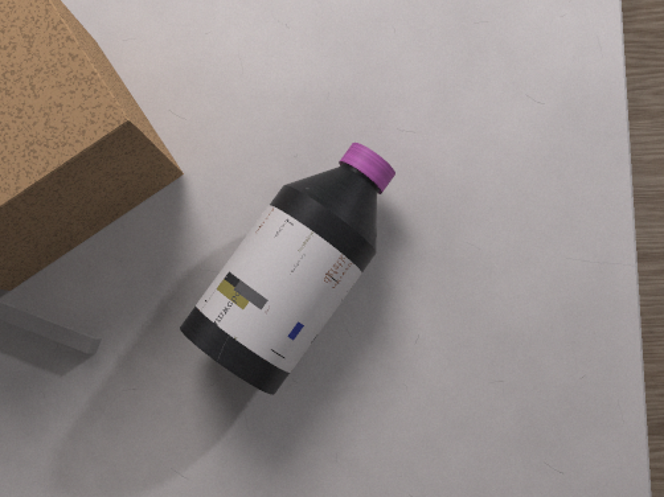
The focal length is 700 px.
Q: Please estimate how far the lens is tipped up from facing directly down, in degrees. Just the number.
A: 9
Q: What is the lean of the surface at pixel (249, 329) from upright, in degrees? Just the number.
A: 81
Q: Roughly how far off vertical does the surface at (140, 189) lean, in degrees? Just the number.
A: 0
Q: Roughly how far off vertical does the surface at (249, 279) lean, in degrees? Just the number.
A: 70
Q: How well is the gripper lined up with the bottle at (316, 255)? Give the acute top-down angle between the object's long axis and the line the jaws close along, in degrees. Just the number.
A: 54
